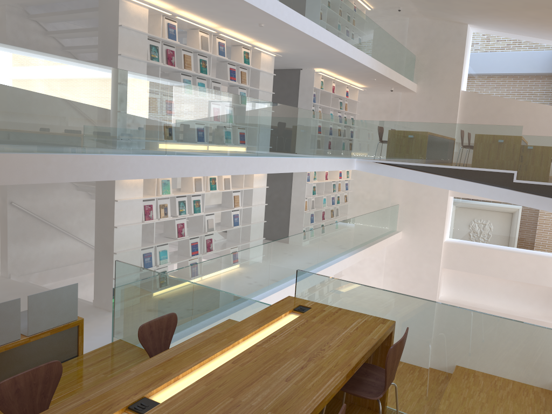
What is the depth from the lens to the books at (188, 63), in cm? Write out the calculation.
Edges: (187, 54), (188, 69)
True span parallel to the image plane ≈ 21.5 cm
Apparent span = √((188 - 187)² + (69 - 54)²) = 15 px
Focal length ≈ 480 px
Distance = focal length × true span / apparent span = 480 × 21.5 / 15 = 688.0 cm
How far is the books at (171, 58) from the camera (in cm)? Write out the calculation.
Edges: (170, 49), (171, 65)
True span parallel to the image plane ≈ 22.0 cm
Apparent span = √((171 - 170)² + (65 - 49)²) = 16 px
Distance = focal length × true span / apparent span = 480 × 22.0 / 16 = 660.0 cm
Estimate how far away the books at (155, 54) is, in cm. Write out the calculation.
Edges: (154, 45), (154, 61)
True span parallel to the image plane ≈ 20.5 cm
Apparent span = 61 - 45 = 16 px
Distance = focal length × true span / apparent span = 480 × 20.5 / 16 = 615.0 cm
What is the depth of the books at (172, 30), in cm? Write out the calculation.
Edges: (171, 23), (172, 39)
True span parallel to the image plane ≈ 21.4 cm
Apparent span = √((172 - 171)² + (39 - 23)²) = 16 px
Distance = focal length × true span / apparent span = 480 × 21.4 / 16 = 642.0 cm
